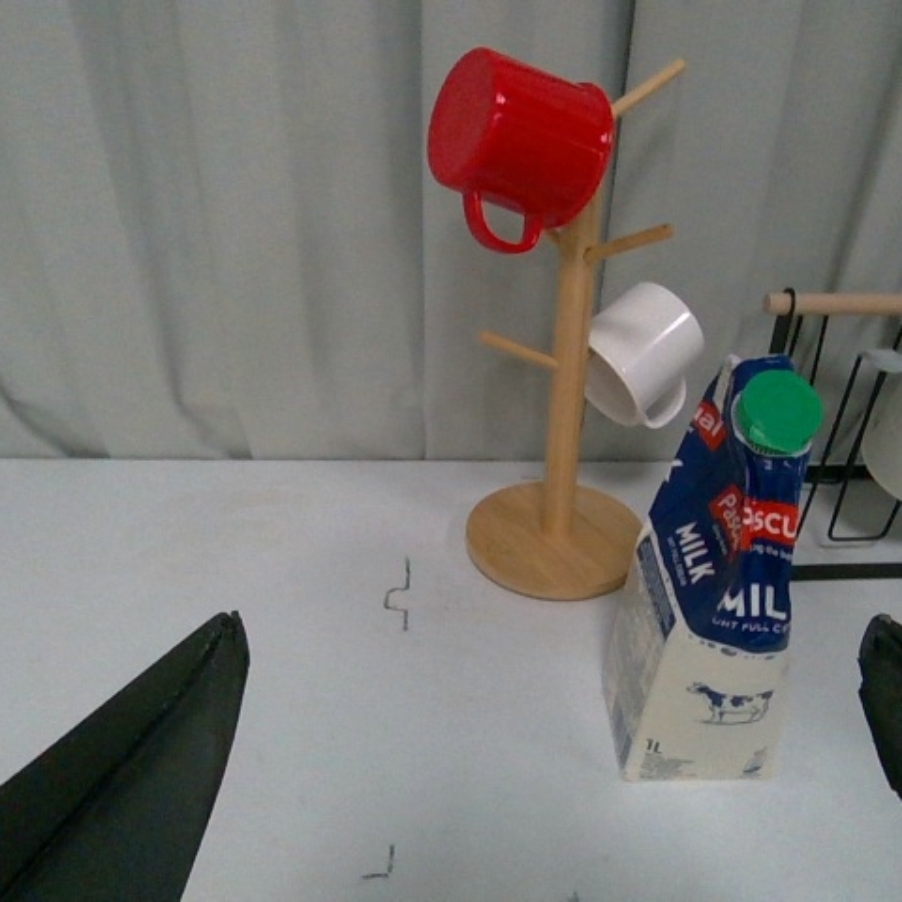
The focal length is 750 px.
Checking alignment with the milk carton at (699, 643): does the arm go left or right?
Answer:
Right.
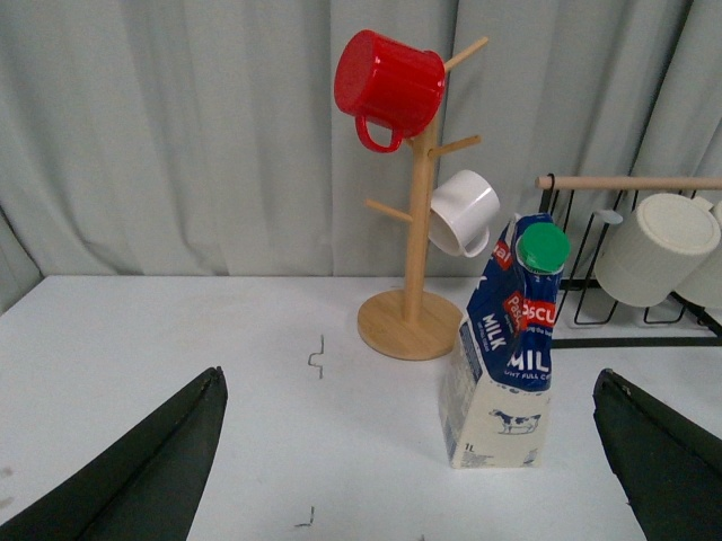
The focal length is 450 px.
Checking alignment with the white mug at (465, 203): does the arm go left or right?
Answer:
Right.
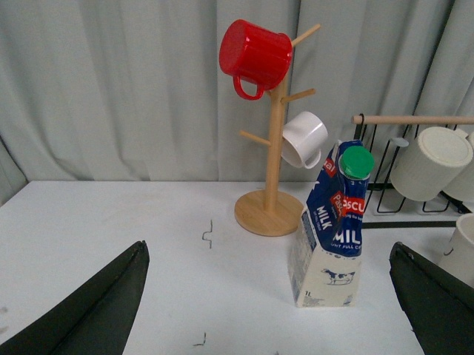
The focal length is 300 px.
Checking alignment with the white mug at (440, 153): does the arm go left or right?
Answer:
Right.
